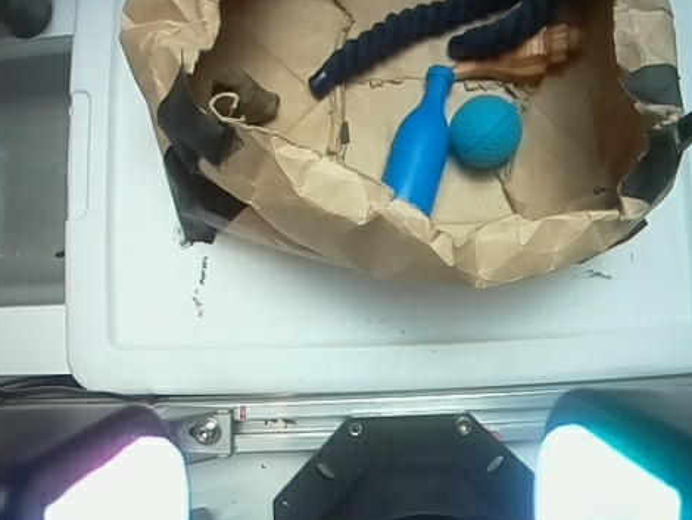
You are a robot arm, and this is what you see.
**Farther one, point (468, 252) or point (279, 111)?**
Point (279, 111).

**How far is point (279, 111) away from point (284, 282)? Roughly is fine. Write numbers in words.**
Eleven centimetres.

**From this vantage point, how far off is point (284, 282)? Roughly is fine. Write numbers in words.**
Thirty centimetres.

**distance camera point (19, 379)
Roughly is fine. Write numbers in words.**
Thirty-one centimetres.

